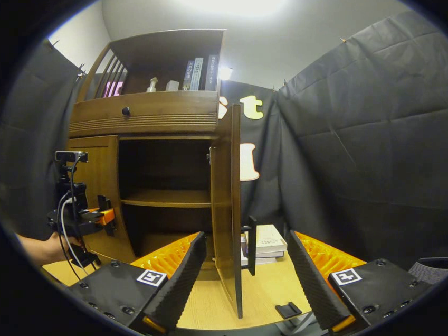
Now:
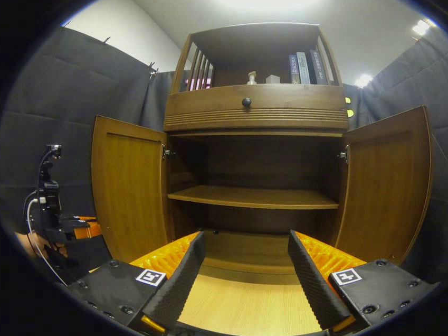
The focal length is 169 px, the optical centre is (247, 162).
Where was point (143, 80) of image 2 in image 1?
[69, 82]
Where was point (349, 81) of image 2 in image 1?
[268, 83]
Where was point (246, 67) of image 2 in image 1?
[155, 72]
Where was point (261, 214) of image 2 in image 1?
[164, 215]
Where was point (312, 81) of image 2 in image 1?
[201, 86]
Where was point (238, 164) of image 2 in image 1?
[138, 167]
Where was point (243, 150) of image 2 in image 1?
[142, 153]
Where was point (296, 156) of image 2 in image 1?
[191, 157]
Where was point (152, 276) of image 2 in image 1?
on the gripper
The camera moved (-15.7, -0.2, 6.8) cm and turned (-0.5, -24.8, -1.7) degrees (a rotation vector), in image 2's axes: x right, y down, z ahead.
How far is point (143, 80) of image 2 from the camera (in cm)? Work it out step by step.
Match in image 1: (69, 82)
Lens distortion: too large to triangulate
Depth ≈ 105.9 cm
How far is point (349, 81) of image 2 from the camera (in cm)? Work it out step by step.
Match in image 1: (268, 83)
Lens distortion: too large to triangulate
Depth ≈ 124.4 cm
